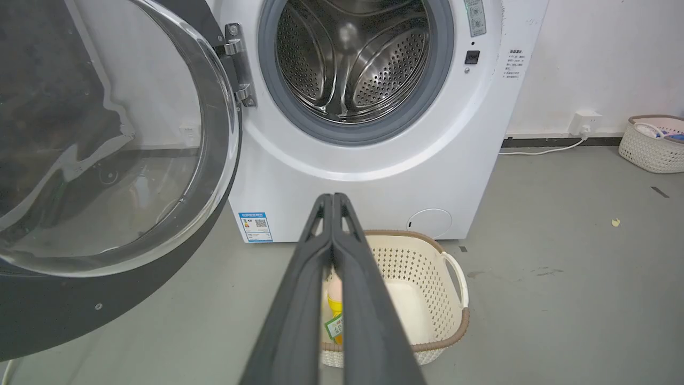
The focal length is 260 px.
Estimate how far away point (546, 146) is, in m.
1.108
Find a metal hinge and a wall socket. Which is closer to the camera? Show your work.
Metal hinge: pixel (233, 60), depth ≈ 44.7 cm
Wall socket: pixel (588, 118), depth ≈ 100.7 cm
Comparison: 44.7 < 100.7
Answer: metal hinge
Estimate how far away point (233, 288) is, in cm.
64.4
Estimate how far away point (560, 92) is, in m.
0.986
